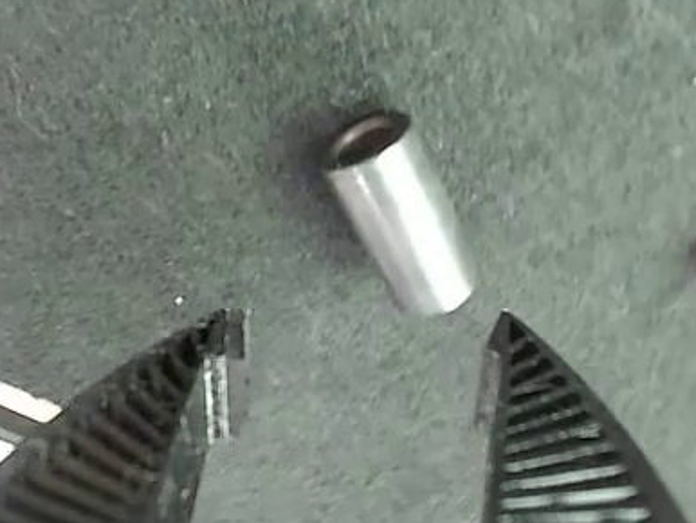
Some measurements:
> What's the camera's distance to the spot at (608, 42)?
15.1 centimetres
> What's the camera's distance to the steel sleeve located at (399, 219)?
15.4 centimetres
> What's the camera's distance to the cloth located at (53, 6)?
14.2 centimetres
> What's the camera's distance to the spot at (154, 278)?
17.4 centimetres
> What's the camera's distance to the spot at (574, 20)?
14.8 centimetres
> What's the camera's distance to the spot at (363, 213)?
15.5 centimetres
